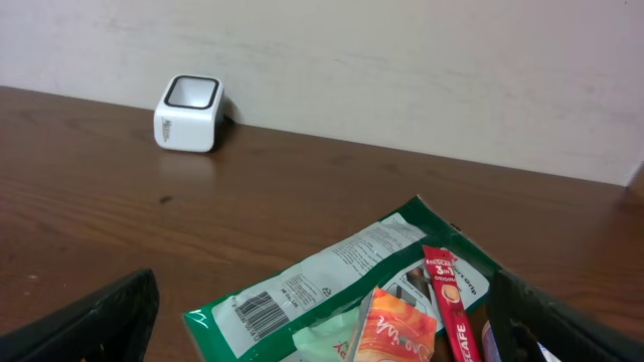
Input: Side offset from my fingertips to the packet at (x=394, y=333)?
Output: right by 4.8 centimeters
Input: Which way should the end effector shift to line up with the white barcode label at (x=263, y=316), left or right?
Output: left
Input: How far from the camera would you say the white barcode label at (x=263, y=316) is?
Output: 25.8 centimeters
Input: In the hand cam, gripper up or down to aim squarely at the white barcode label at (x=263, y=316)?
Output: down
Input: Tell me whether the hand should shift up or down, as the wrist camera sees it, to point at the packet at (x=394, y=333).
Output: down
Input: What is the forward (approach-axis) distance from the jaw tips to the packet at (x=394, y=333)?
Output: 7.6 centimeters
